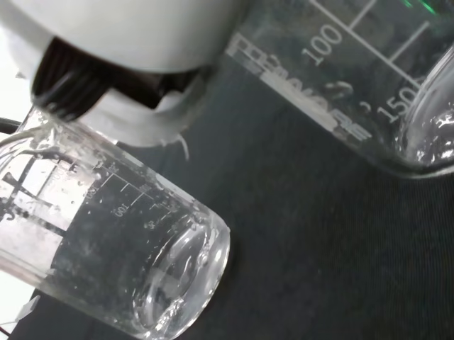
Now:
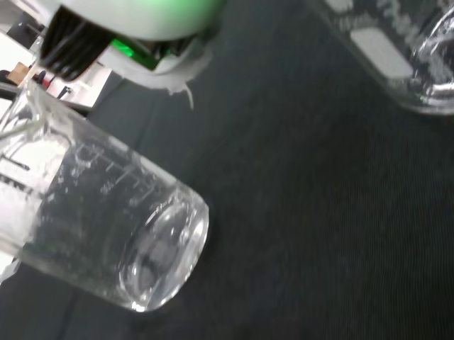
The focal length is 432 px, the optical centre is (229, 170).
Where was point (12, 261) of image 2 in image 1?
[30, 299]
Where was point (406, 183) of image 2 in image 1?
out of view
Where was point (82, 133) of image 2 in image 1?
[96, 152]
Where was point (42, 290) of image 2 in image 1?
[58, 327]
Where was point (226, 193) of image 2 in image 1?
[246, 214]
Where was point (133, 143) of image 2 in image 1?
hidden
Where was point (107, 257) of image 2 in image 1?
[122, 283]
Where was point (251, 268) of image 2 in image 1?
[276, 291]
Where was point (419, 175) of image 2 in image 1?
out of view
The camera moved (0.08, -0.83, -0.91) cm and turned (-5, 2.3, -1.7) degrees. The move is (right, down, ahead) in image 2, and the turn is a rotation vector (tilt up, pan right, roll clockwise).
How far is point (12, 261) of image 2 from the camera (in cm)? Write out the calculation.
Match in image 1: (30, 299)
Lens distortion: small
Corrected for the turn = (30, 299) rotated by (5, -2.3, 1.7) degrees = (10, 255)
Disparity in y = 255 - 261 = -6 px, too small to triangulate
Depth by eye: about 47.8 cm
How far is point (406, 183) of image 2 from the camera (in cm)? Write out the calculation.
Match in image 1: out of view, so can't triangulate
Depth by eye: about 13.7 cm
